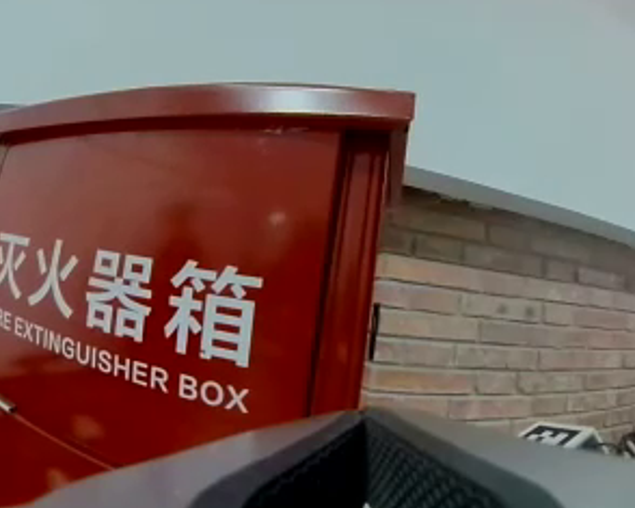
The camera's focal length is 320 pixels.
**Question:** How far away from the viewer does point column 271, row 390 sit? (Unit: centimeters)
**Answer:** Around 14.1 cm.

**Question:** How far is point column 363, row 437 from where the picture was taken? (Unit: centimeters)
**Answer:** It's 10.2 cm away.

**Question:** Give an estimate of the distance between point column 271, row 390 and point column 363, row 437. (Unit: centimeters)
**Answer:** About 5.4 cm.

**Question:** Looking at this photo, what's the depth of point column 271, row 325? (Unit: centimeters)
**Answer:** I'd say 14.5 cm.

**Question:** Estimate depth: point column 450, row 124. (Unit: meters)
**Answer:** About 0.570 m from the camera.

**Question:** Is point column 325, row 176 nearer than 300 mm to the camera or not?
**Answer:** Yep.

